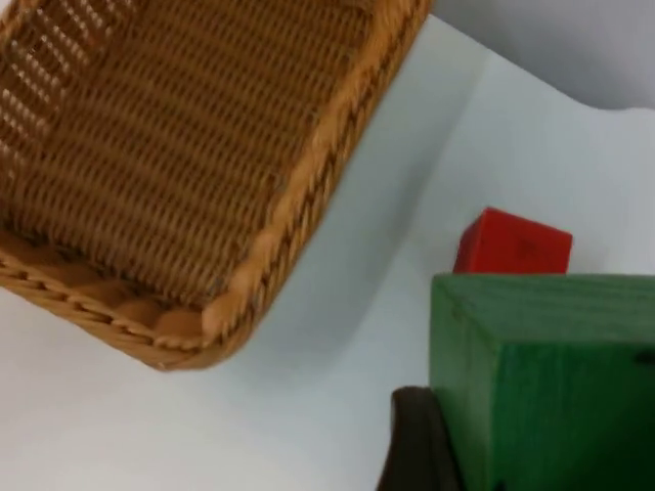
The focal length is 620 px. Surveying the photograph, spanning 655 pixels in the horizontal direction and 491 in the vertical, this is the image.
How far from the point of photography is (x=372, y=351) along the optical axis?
0.364 meters

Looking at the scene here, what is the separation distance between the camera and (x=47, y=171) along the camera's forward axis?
0.364 meters

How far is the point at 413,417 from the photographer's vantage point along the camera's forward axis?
10.1 cm

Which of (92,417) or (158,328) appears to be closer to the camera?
(158,328)

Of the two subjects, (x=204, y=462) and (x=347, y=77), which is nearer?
(x=204, y=462)

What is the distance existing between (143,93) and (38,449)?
0.212 m

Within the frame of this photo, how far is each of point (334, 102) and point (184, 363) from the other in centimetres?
18.1

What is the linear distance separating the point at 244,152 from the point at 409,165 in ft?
0.345

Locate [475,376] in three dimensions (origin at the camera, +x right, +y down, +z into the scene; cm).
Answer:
(2.0, 1.6, 8.6)

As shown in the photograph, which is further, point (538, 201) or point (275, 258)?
point (538, 201)

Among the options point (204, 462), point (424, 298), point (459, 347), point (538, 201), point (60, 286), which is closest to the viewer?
point (459, 347)

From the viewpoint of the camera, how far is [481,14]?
1.463 ft

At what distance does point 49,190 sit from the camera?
361 millimetres

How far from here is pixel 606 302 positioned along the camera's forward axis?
10.0 centimetres

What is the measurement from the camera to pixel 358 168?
39.5cm

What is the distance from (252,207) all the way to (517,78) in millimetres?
203

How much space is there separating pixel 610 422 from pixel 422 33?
0.393 metres

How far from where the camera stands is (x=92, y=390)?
0.344 meters

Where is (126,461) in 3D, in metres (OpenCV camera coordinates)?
(-0.107, 0.106, 0.336)

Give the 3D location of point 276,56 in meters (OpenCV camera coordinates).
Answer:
(-0.031, -0.131, 0.398)

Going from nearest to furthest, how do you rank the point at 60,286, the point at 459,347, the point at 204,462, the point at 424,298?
1. the point at 459,347
2. the point at 60,286
3. the point at 204,462
4. the point at 424,298

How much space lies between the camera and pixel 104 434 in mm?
339

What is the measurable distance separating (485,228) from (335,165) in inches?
3.51
